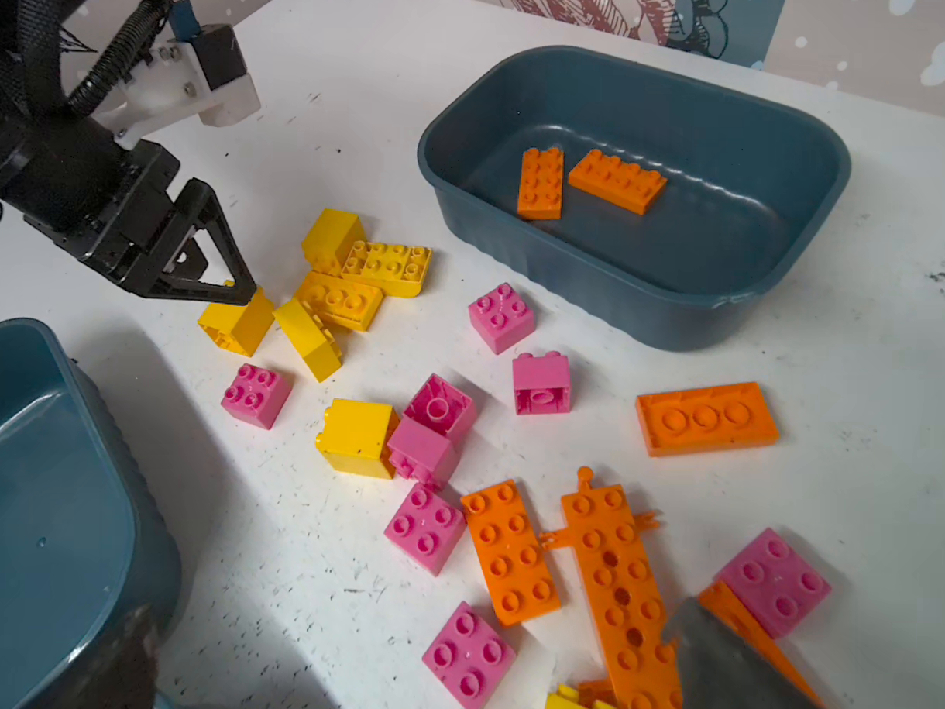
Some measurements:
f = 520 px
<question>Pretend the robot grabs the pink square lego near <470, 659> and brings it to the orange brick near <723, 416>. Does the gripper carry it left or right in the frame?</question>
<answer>right</answer>
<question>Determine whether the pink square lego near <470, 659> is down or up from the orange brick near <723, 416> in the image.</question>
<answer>down</answer>
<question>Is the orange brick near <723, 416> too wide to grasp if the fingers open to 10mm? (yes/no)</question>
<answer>yes</answer>
